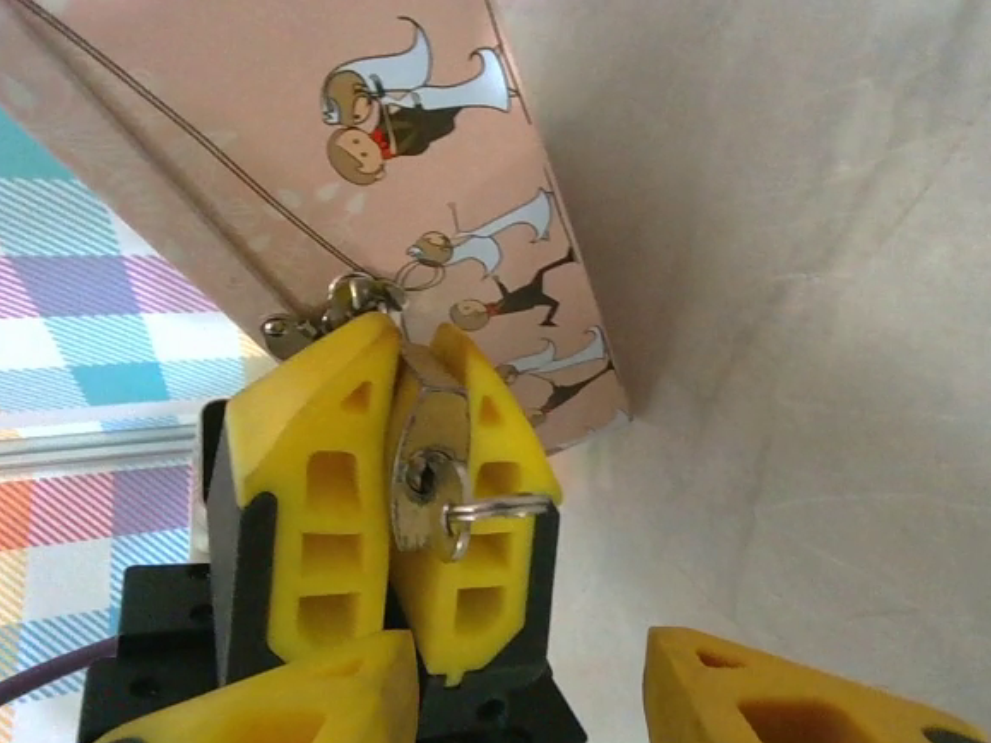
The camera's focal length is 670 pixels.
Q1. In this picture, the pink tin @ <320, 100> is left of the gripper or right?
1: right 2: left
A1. 2

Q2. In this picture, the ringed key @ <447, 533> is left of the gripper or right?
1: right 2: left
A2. 2

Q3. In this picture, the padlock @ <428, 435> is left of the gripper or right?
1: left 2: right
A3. 1

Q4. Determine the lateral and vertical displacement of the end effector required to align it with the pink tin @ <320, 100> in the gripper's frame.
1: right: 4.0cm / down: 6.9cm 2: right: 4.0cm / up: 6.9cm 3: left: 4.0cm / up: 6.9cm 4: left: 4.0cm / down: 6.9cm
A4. 3

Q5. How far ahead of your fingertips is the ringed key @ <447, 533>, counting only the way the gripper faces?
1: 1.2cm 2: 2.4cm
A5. 2

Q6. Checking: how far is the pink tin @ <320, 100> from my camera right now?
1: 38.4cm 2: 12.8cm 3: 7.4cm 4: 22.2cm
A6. 2

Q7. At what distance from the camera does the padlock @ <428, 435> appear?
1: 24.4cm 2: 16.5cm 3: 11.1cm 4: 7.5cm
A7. 3

